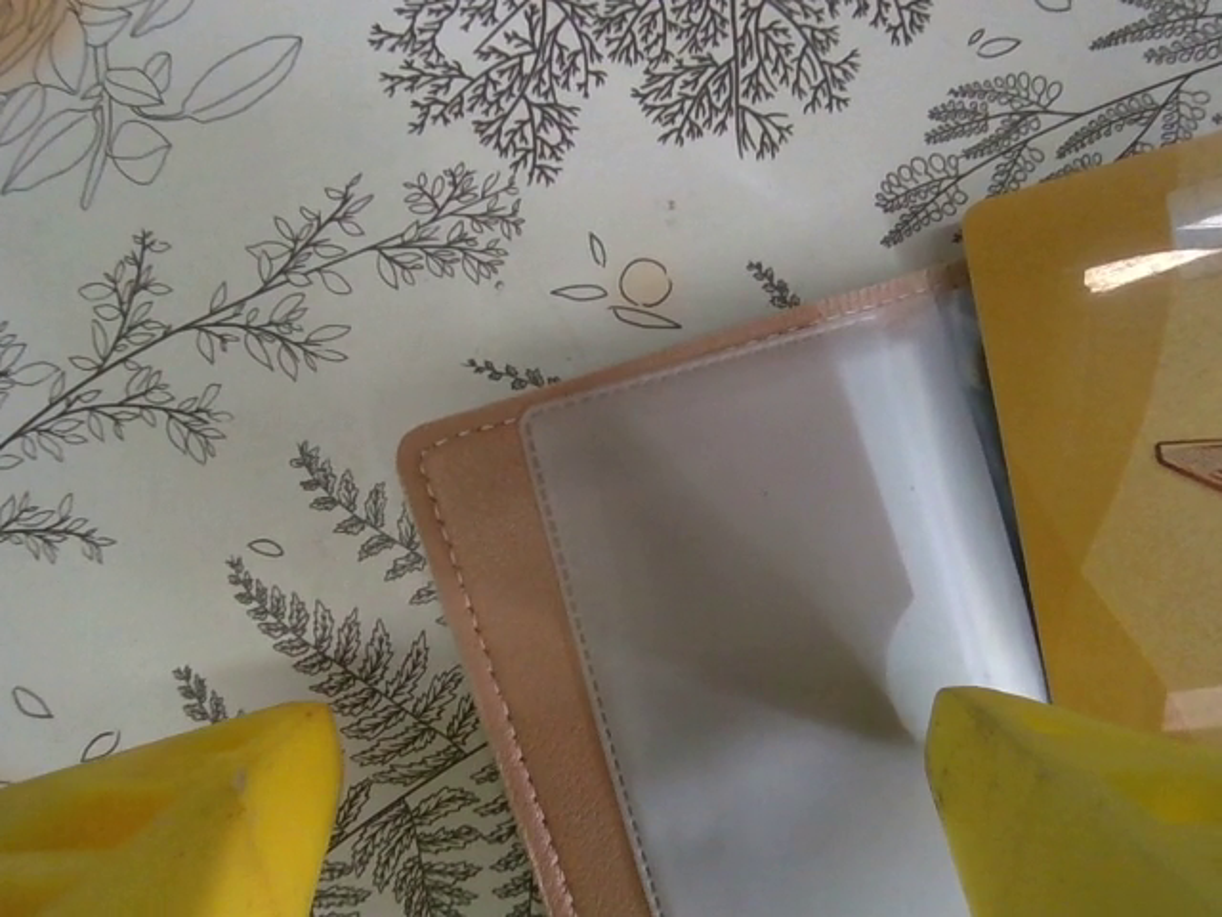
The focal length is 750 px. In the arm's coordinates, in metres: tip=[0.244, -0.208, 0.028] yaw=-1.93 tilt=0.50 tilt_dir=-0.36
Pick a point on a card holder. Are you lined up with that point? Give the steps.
Card holder: pixel (722, 554)
Where the gripper would land: (631, 707)
Error right in the picture ≈ 0.012 m
Error up in the picture ≈ 0.022 m
Picture right, in the arm's axes = (cos(yaw), sin(yaw)) = (cos(-1.93), sin(-1.93)) = (-0.352, -0.936)
Picture up, in the arm's axes = (-sin(yaw), cos(yaw)) = (0.936, -0.352)
Move = error right * picture right + error up * picture up = 0.012 * (-0.352, -0.936) + 0.022 * (0.936, -0.352) = (0.016, -0.019) m
New position = tip + move = (0.244, -0.208) + (0.016, -0.019) = (0.260, -0.227) m
Length of the move = sqrt(0.016^2 + (-0.019)^2) = 0.025 m
Lined up (within 0.02 m)? 0.025 >= 0.02, so no
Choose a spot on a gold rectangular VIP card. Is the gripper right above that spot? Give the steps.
Gold rectangular VIP card: pixel (1096, 266)
Where the gripper would land: (631, 707)
Error right in the picture ≈ 0.059 m
Error up in the picture ≈ 0.057 m
Picture right, in the arm's axes = (cos(yaw), sin(yaw)) = (cos(-1.93), sin(-1.93)) = (-0.352, -0.936)
Picture up, in the arm's axes = (-sin(yaw), cos(yaw)) = (0.936, -0.352)
Move = error right * picture right + error up * picture up = 0.059 * (-0.352, -0.936) + 0.057 * (0.936, -0.352) = (0.033, -0.075) m
New position = tip + move = (0.244, -0.208) + (0.033, -0.075) = (0.277, -0.283) m
Length of the move = sqrt(0.033^2 + (-0.075)^2) = 0.082 m
Lined up (within 0.02 m)? 0.082 >= 0.02, so no
